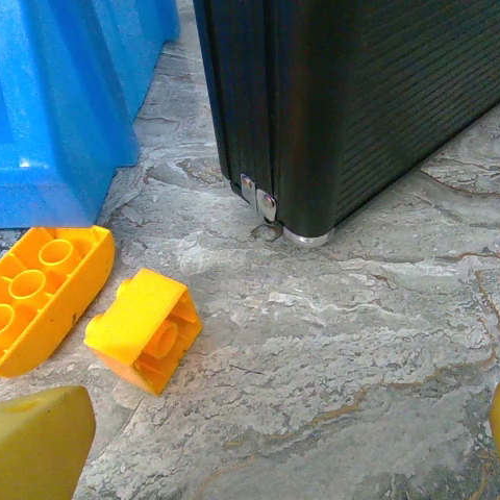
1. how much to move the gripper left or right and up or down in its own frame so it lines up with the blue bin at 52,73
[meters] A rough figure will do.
Left by 0.09 meters, then up by 0.07 meters.
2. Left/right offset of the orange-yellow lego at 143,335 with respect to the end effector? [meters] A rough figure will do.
Left by 0.05 meters.
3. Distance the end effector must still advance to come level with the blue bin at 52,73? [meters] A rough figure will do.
About 0.09 meters.
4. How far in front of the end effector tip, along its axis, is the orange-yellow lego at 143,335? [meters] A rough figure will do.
About 0.04 meters.
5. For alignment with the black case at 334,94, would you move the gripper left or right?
Right.
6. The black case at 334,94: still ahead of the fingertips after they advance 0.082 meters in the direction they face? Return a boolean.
False
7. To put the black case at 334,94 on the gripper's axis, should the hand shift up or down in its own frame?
Up.
